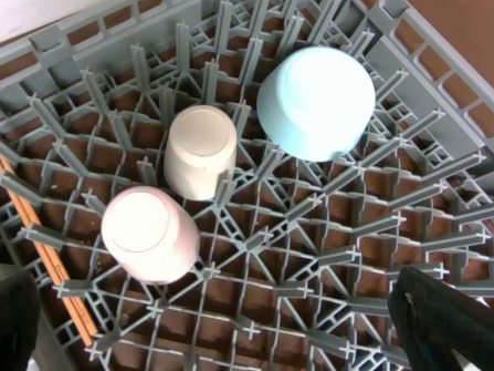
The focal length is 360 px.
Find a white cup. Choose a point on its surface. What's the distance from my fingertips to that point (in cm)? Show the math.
Where the fingertips would meet: at (208, 301), depth ≈ 9.5 cm
White cup: at (201, 147), depth ≈ 29.8 cm
Forward = object depth − fingertip depth = 29.8 − 9.5 = 20.3 cm
Right of the fingertips ≈ -0.6 cm
Down from the fingertips ≈ -5.3 cm
Straight-line distance = √(forward² + right² + down²) = √(20.3² + (-0.6)² + (-5.3)²) = 21.0 cm
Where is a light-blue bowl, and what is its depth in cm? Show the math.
Location: (316, 92)
Opposite edges: (277, 144), (358, 63)
Apparent span = √((358 − 277)² + (144 − 63)²) = 115 px
Physical span ≈ 11.1 cm
Depth = focal length × physical span ÷ apparent span = 360 × 11.1 ÷ 115 = 34.7 cm
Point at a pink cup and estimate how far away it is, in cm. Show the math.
Location: (149, 228)
Opposite edges: (121, 264), (180, 205)
Apparent span = √((180 − 121)² + (264 − 205)²) = 83 px
Physical span ≈ 5.8 cm
Depth = focal length × physical span ÷ apparent span = 360 × 5.8 ÷ 83 = 25.2 cm
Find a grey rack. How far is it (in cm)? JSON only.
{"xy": [453, 194], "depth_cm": 39.2}
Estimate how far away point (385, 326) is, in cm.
36.0
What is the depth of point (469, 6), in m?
0.498
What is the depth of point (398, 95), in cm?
42.6
